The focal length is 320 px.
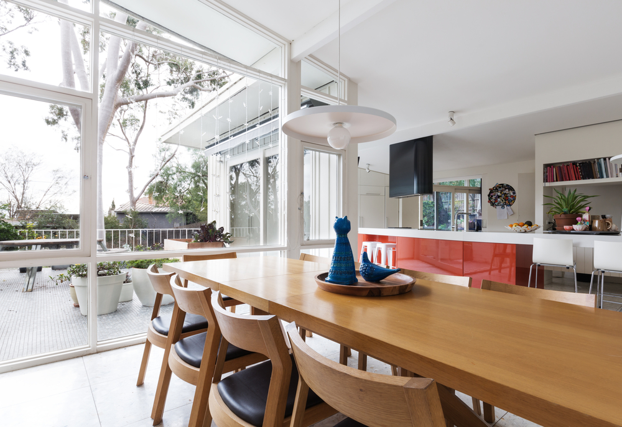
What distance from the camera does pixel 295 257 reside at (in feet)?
12.3

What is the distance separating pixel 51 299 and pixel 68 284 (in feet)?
0.46

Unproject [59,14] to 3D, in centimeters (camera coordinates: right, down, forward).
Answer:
(-186, -147, 234)

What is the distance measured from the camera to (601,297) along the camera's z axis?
344cm

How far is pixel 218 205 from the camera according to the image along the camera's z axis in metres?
3.21

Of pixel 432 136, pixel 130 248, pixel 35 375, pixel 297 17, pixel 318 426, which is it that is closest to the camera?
pixel 318 426

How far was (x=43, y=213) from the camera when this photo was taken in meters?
2.29

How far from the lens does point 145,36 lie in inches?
107

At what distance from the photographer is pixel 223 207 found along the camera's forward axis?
3252mm

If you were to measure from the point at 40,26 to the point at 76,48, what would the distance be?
23 cm

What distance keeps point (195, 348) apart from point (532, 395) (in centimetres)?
134

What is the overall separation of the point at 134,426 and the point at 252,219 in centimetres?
217

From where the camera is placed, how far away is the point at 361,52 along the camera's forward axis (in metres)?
3.62

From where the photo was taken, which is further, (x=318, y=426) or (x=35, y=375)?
(x=35, y=375)

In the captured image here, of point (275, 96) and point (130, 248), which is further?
point (275, 96)

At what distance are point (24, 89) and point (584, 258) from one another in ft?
24.2

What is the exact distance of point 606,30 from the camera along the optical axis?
3043 mm

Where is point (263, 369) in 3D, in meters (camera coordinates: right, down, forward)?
(-0.19, 0.61, 1.24)

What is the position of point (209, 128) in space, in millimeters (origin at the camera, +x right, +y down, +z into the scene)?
(-1005, -841, 3139)

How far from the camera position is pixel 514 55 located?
11.6ft

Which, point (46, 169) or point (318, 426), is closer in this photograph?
point (318, 426)

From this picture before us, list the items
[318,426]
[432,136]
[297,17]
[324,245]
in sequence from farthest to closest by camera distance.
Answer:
[432,136] > [324,245] > [297,17] > [318,426]

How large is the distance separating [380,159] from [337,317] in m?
7.34
